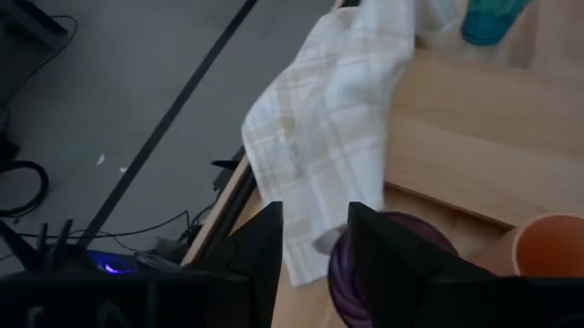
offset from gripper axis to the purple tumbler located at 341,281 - Right: 0.022 meters and down: 0.087 meters
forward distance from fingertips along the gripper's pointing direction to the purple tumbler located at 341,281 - 0.066 meters
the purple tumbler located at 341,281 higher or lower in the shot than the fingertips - Lower
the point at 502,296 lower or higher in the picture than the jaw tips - Lower
